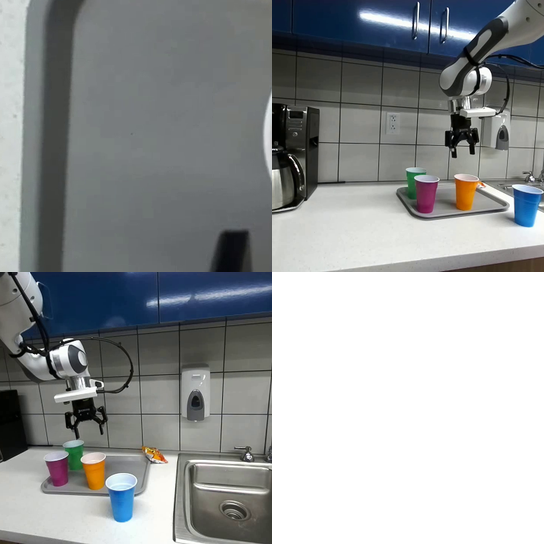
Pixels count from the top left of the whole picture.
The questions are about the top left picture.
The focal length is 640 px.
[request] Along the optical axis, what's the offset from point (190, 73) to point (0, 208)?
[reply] Around 6.1 cm
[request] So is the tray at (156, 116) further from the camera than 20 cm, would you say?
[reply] Yes
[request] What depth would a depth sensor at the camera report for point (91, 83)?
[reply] Around 38.3 cm
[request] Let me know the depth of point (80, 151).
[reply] Around 39.4 cm
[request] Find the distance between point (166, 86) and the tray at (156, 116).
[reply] Around 1.8 cm
